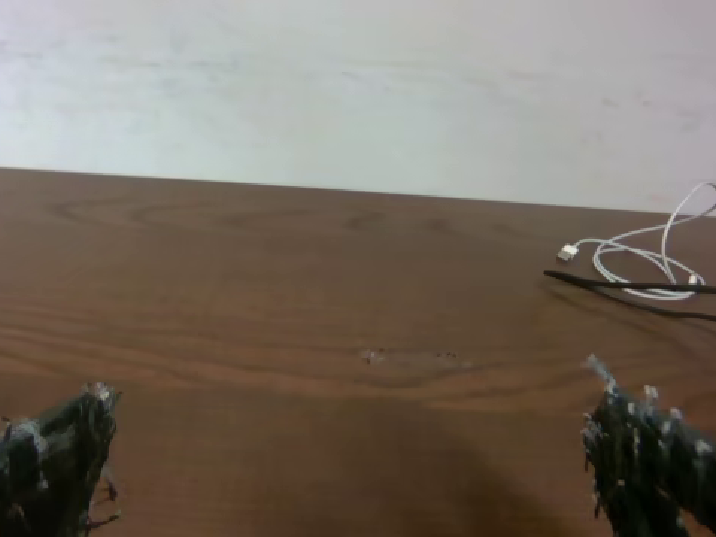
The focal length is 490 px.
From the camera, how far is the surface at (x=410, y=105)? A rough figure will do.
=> about 56 cm
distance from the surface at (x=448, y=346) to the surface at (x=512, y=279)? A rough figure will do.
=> about 13 cm
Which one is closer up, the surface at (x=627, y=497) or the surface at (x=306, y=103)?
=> the surface at (x=627, y=497)
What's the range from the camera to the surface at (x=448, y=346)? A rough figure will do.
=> about 38 cm
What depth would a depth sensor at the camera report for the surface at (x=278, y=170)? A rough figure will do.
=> about 61 cm
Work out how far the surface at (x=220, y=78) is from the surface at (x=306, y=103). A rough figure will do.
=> about 10 cm
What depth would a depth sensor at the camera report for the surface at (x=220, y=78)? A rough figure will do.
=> about 55 cm
